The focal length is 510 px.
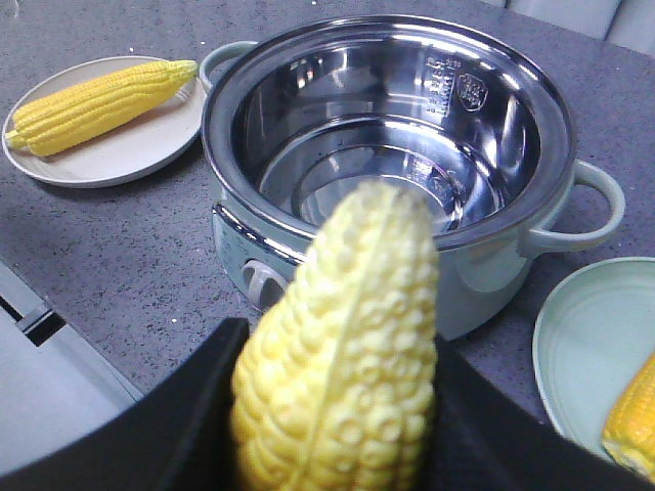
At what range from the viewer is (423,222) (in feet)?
0.296

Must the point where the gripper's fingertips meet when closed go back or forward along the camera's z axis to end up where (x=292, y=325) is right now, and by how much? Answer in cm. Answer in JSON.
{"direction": "back", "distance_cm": 3.6}

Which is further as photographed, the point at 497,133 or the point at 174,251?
the point at 174,251

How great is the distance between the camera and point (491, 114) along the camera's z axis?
38.6 centimetres

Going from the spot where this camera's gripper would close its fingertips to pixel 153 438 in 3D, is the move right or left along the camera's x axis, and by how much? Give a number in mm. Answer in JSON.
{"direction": "left", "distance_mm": 24}

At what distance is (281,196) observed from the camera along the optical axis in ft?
1.431

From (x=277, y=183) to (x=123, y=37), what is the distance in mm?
394

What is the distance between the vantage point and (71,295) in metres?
0.423

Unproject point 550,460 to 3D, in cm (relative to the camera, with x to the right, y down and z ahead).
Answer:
(2.9, 3.0, 6.6)

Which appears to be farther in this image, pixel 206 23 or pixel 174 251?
pixel 206 23

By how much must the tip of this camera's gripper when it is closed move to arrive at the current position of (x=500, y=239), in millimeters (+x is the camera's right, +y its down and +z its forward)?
(96, -24, 161)

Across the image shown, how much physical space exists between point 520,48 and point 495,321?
0.380m

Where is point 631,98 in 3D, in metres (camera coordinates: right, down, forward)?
(0.328, -0.141, 0.550)

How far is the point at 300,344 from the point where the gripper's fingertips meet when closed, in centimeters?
4.1

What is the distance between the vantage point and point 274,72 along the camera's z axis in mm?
389

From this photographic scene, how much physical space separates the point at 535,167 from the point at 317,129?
192 mm

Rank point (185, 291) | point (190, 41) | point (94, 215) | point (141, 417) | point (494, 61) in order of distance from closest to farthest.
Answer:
point (141, 417) < point (494, 61) < point (185, 291) < point (94, 215) < point (190, 41)

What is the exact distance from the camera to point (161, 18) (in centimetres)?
70.3

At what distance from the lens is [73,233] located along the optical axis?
1.511 feet

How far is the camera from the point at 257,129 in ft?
1.294

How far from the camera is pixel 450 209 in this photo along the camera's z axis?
429mm

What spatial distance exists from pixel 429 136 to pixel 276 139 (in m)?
0.131

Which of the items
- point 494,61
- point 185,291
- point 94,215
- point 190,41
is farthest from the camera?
point 190,41

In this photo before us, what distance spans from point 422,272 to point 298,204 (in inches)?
14.38

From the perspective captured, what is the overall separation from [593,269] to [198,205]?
1.111 feet

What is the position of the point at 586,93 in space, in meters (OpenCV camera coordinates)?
(0.284, -0.148, 0.557)

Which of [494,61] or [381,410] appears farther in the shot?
[494,61]
